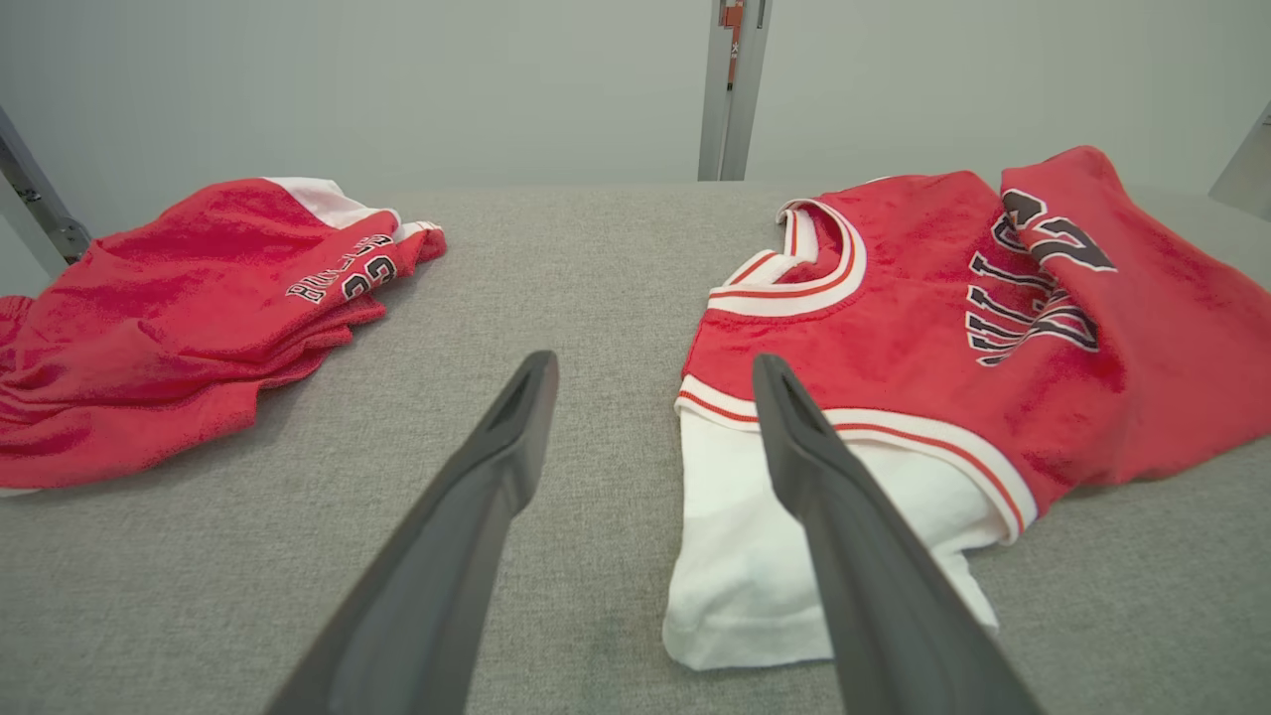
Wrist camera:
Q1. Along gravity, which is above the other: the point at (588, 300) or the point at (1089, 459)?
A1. The point at (1089, 459)

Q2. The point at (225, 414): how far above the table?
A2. 2.0 cm

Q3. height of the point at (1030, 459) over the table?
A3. 2.7 cm

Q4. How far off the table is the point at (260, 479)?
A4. 0.0 cm

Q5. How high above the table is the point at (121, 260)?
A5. 1.6 cm

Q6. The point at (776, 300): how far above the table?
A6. 1.7 cm

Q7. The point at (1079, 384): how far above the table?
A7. 3.7 cm

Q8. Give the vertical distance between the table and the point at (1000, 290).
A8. 1.7 cm

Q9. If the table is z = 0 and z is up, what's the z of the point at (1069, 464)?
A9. 2.7 cm

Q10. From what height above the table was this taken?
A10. 17.9 cm

